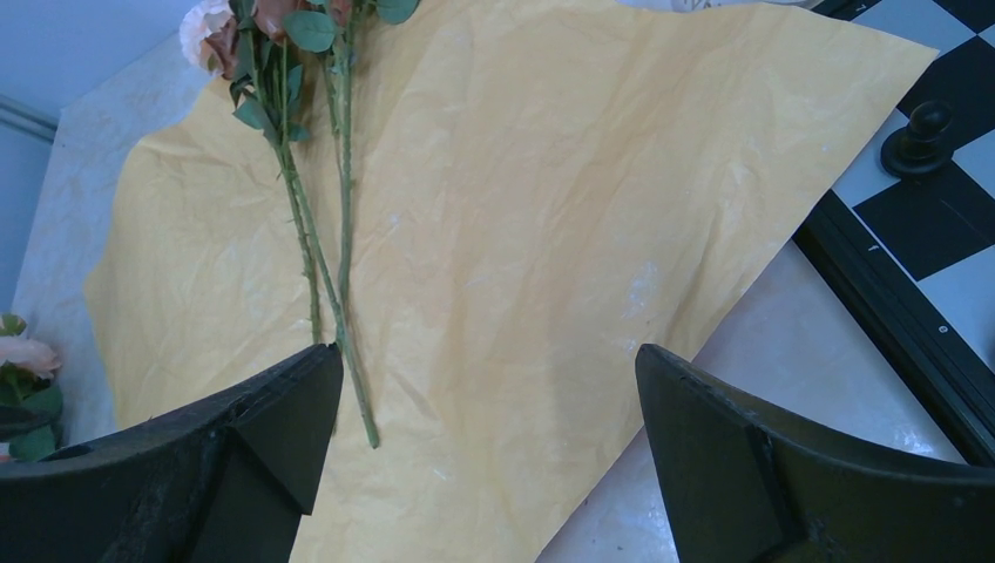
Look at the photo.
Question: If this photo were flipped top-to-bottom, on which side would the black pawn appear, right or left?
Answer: right

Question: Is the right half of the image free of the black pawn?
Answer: no

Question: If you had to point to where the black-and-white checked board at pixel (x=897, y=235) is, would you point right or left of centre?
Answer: right

